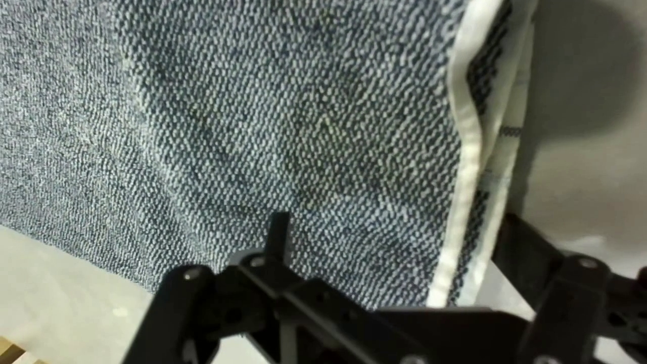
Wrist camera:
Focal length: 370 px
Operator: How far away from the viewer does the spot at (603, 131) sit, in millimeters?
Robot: Roughly 134 millimeters.
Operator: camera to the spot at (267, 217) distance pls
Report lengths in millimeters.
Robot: About 184 millimeters.
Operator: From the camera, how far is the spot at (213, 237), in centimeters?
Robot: About 18.9 centimeters from the camera.
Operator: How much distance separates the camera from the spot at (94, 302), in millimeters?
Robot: About 351 millimeters from the camera.
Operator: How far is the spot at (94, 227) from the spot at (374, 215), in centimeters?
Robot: I'd say 22.0 centimeters.
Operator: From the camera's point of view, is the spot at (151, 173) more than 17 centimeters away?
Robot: Yes
